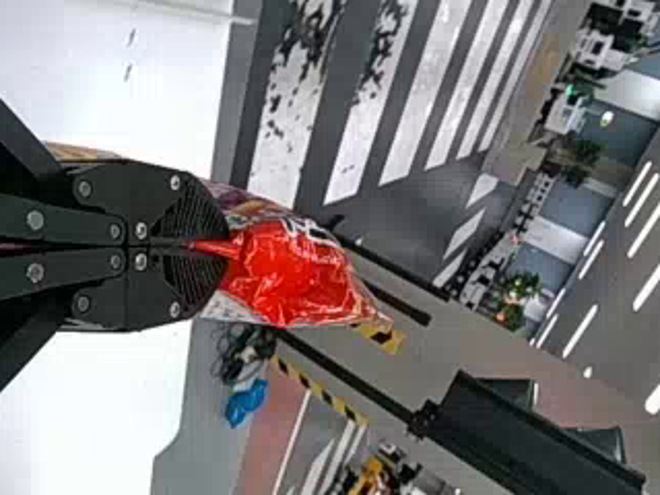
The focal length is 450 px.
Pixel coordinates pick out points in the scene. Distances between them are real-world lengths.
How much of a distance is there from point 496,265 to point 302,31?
9.103m

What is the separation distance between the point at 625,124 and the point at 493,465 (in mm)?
13048

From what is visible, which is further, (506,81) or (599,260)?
(599,260)

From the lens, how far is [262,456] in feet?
13.621

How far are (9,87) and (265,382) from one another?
2882mm

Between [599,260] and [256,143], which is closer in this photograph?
[256,143]

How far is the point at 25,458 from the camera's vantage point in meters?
0.655

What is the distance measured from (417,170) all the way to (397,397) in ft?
6.745

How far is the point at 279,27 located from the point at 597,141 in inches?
508.06

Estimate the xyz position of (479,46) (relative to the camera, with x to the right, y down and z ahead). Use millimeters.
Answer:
(1273, -1716, 3688)

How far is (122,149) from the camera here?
54.4cm

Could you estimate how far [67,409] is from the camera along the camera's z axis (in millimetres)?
672

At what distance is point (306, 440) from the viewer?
5104 millimetres

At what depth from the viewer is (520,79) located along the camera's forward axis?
18.312 ft

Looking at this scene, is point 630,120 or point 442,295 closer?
point 442,295

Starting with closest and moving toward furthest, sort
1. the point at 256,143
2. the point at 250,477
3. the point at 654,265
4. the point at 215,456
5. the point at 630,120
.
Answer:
the point at 256,143 → the point at 215,456 → the point at 250,477 → the point at 654,265 → the point at 630,120

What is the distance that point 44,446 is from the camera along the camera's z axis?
0.670 meters

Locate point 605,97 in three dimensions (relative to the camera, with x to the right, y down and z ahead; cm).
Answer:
(753.7, -411.1, 1154.6)

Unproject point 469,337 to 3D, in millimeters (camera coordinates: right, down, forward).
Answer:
(882, 569, 2768)

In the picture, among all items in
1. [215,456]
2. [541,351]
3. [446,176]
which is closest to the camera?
[541,351]

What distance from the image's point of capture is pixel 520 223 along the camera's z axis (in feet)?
43.058

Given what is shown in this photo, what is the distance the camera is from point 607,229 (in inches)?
431.91

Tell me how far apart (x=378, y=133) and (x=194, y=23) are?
7.973 feet
